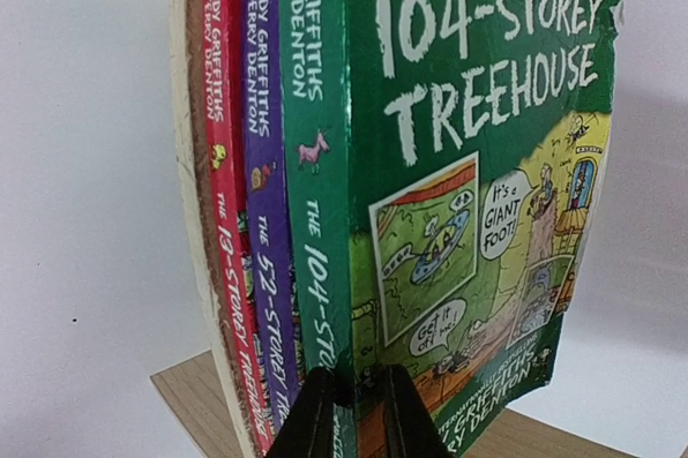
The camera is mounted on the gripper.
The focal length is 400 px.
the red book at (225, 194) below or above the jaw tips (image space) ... above
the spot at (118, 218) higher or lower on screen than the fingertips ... higher
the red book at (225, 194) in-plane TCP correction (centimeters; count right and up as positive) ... -3.7, +3.8
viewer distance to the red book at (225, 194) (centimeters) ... 10.6
